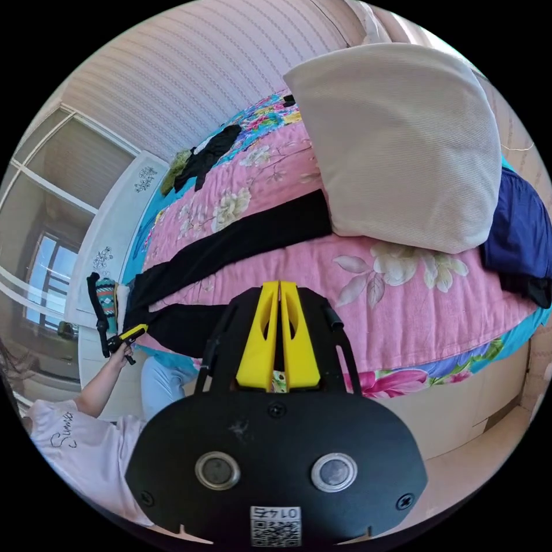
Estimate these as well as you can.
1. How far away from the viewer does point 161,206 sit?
roughly 107.8 centimetres
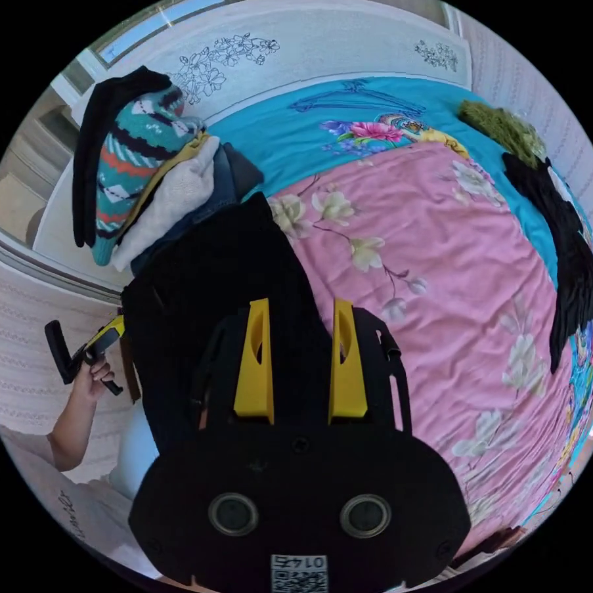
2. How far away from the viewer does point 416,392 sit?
roughly 17.7 centimetres
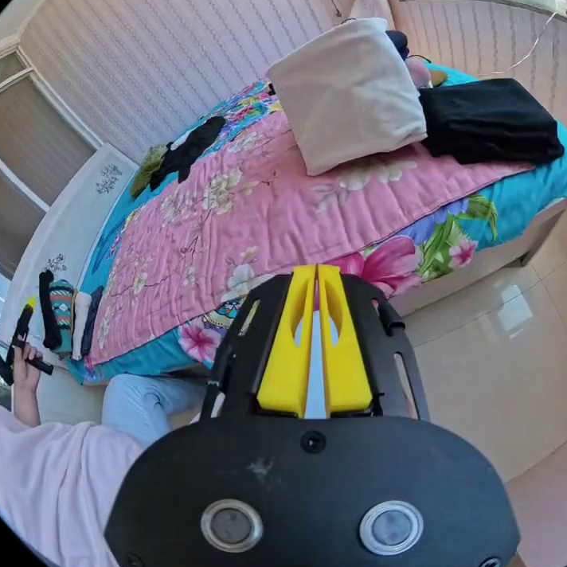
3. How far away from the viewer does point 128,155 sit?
roughly 179.3 centimetres
